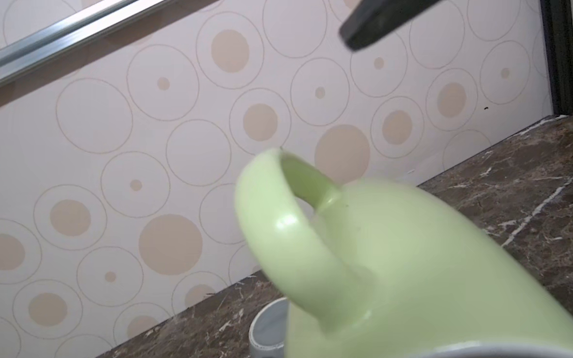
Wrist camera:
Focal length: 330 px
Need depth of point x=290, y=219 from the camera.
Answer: 6.4 cm.
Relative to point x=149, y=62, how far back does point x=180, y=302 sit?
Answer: 8.8 cm.
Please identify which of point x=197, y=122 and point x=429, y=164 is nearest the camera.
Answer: Point x=197, y=122.
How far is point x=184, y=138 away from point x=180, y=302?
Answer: 27.6 cm.
